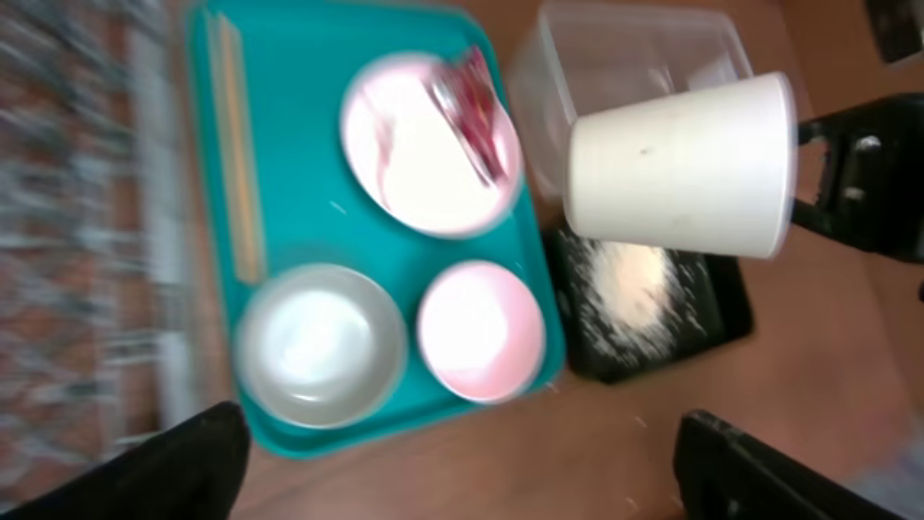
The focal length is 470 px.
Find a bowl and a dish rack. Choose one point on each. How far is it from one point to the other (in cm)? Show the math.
Bowl: pixel (322, 332), depth ≈ 38.5 cm
Dish rack: pixel (97, 382), depth ≈ 31.4 cm
Gap across the image ≈ 13.4 cm
Depth gap = 38.5 - 31.4 = 7.1 cm
Distance = √(gap across the image² + depth gap²) = √(13.4² + 7.1²) = 15.2 cm
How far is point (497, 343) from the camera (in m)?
0.45
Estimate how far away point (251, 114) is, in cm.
40.6
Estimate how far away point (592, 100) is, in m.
0.60
